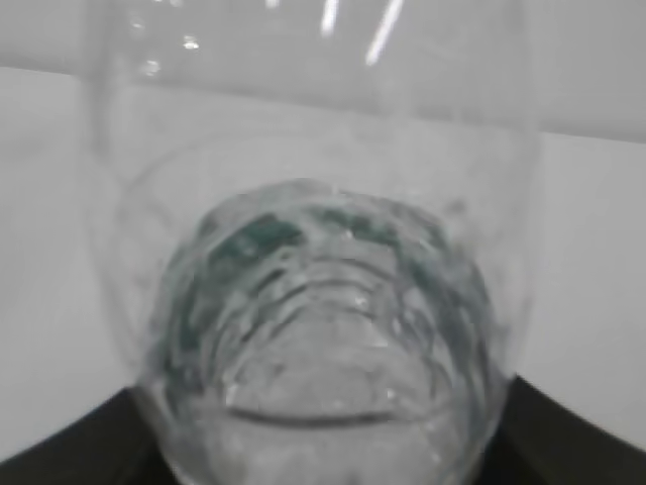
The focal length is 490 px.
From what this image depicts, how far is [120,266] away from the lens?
300 millimetres

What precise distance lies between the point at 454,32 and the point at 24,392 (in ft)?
1.250

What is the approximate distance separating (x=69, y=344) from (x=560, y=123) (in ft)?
1.338

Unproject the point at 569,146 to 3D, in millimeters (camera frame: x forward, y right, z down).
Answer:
(408, 200, -64)

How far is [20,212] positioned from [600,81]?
1.467 feet

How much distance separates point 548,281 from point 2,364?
291 millimetres

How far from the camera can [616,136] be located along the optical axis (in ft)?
1.404

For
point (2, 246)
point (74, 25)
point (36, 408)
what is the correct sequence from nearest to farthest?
1. point (36, 408)
2. point (2, 246)
3. point (74, 25)

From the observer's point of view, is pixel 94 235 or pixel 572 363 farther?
pixel 94 235

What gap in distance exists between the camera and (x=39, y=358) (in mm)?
247

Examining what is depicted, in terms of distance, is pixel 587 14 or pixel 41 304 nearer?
pixel 41 304

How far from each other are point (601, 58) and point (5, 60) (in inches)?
23.57

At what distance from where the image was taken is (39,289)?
0.284 meters

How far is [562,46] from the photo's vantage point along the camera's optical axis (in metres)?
0.395

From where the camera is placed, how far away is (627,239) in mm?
315

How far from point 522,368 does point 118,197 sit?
0.278 meters

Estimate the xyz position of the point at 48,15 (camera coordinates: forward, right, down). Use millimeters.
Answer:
(505, -280, -211)

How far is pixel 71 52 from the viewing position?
526mm

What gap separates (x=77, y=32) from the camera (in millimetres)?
508

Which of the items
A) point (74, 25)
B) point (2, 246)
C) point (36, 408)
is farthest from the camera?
point (74, 25)

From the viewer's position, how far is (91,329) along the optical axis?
0.262 metres

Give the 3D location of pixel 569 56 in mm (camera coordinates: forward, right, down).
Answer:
(398, 194, -134)

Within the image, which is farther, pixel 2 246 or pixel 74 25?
pixel 74 25
